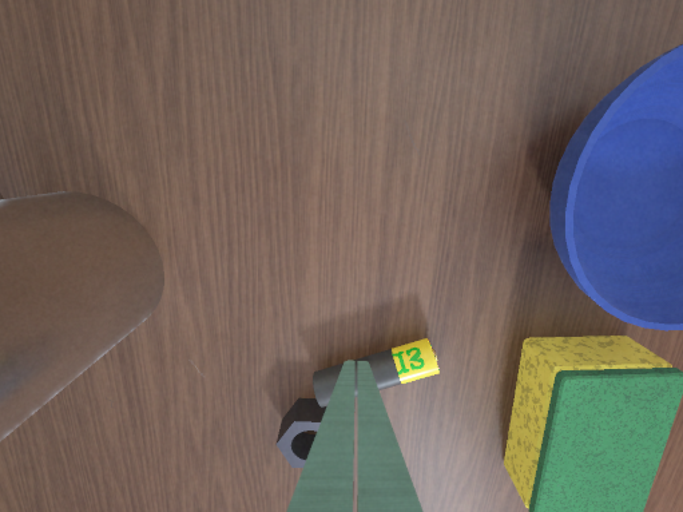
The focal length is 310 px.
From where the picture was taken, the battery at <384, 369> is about 162 mm away.
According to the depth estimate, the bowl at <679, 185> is 143 mm from the camera.
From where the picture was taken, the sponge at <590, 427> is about 150 mm away.
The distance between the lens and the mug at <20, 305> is 96 mm.
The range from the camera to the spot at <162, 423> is 194 mm.
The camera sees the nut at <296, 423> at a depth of 172 mm.
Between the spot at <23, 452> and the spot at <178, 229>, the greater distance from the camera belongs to the spot at <23, 452>.
